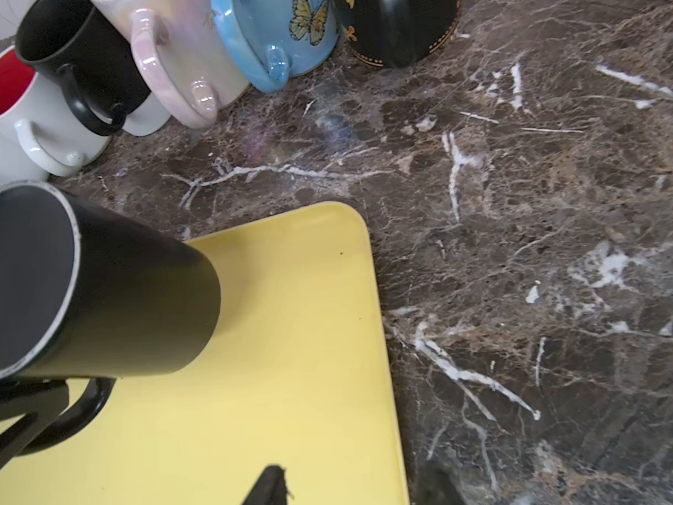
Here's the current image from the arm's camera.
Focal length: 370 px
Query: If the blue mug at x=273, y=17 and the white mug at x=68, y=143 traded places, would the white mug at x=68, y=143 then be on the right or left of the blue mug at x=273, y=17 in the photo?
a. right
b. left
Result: a.
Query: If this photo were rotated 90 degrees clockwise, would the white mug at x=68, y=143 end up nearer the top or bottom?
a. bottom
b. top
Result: b.
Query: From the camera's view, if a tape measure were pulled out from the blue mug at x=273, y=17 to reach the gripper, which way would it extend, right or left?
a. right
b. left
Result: a.
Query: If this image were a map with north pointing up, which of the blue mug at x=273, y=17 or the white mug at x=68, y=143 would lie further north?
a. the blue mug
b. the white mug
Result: a.
